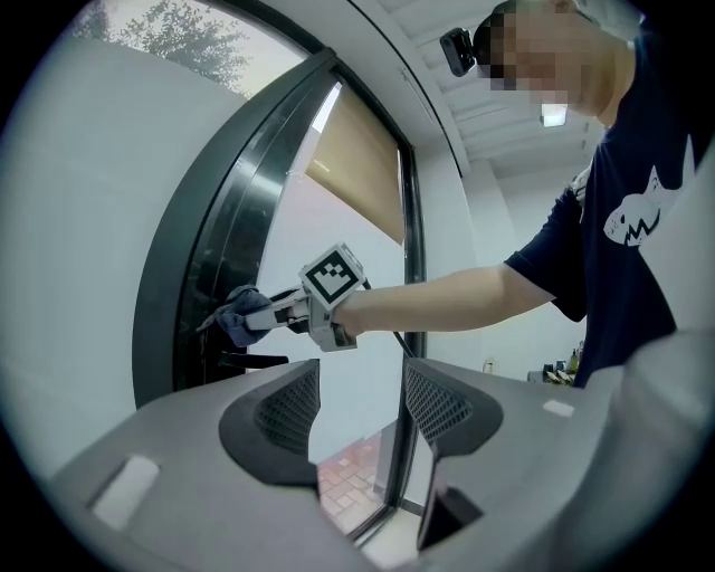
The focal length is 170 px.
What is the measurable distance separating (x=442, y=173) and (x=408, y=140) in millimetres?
448

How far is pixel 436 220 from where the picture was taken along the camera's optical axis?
93.2 cm

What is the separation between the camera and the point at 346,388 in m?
0.460

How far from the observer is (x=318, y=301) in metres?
0.227

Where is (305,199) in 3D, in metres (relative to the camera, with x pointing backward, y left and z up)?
(-0.416, 0.145, 0.229)

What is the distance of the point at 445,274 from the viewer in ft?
2.749

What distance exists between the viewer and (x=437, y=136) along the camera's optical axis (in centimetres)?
103.7

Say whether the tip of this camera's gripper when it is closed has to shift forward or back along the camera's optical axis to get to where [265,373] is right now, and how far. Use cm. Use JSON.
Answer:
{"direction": "back", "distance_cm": 4.6}

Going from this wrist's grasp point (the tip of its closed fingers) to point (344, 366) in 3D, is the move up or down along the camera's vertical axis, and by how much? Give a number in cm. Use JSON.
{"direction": "down", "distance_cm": 19.2}

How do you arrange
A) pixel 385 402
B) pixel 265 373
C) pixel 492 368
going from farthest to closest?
pixel 492 368 > pixel 385 402 > pixel 265 373

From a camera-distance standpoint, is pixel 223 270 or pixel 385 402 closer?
pixel 223 270

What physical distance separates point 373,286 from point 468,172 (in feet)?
5.527

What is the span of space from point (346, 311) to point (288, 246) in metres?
0.238

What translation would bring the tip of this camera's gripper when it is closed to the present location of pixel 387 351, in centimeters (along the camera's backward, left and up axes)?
(-52.3, -10.1, -21.3)

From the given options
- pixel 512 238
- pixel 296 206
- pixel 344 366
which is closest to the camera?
pixel 296 206

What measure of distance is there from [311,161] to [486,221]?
1.429m

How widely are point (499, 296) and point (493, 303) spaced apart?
0.015m

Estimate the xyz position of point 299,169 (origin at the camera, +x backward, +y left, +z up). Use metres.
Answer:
(-0.399, 0.164, 0.317)

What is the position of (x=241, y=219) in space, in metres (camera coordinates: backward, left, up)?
(-0.265, 0.218, 0.120)

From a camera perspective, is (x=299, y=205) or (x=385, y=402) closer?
(x=299, y=205)

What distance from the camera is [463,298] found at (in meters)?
0.213

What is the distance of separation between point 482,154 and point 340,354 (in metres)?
2.141

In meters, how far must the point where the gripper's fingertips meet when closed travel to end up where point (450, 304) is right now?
0.161

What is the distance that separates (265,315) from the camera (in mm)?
223

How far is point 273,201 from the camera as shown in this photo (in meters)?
0.331

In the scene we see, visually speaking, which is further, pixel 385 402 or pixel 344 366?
pixel 385 402

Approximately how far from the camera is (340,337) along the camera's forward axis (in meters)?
0.263
